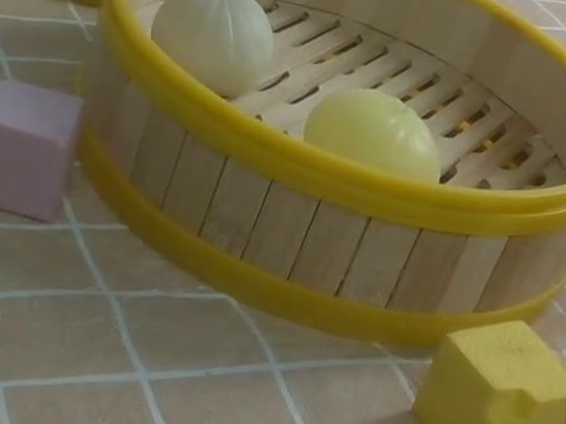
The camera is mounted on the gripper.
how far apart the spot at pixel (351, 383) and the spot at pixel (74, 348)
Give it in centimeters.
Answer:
9.5 cm
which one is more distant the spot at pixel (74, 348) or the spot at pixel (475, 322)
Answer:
the spot at pixel (475, 322)
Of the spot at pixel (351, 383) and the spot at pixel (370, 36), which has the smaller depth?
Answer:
the spot at pixel (351, 383)
